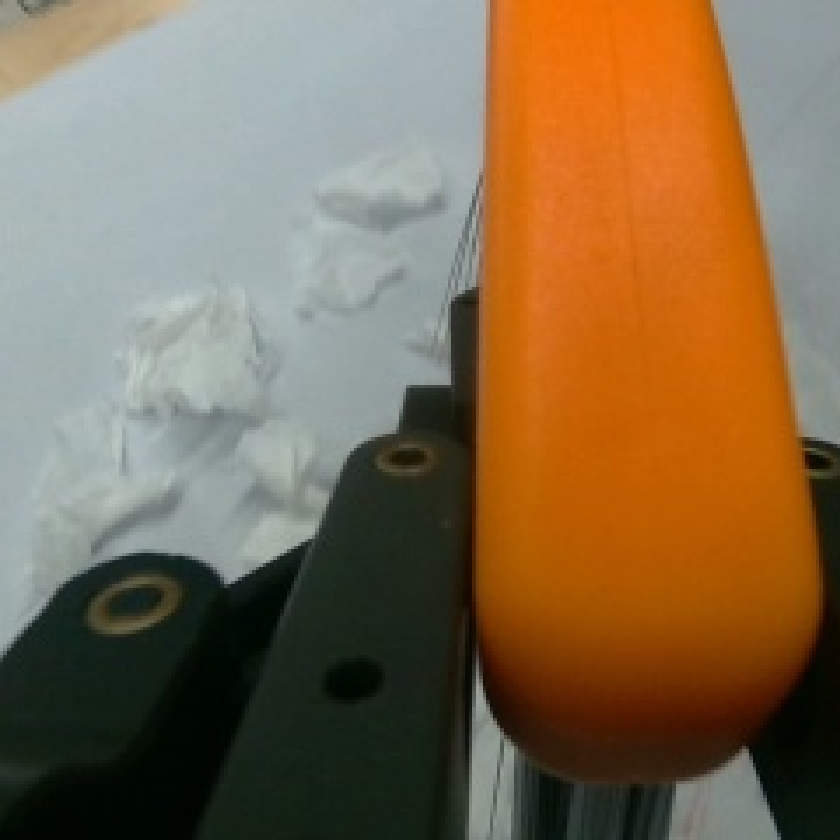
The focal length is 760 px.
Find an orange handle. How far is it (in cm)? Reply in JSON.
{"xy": [652, 589], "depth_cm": 6.2}
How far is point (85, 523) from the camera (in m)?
0.21
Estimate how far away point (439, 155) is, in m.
0.31
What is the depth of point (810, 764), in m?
0.07
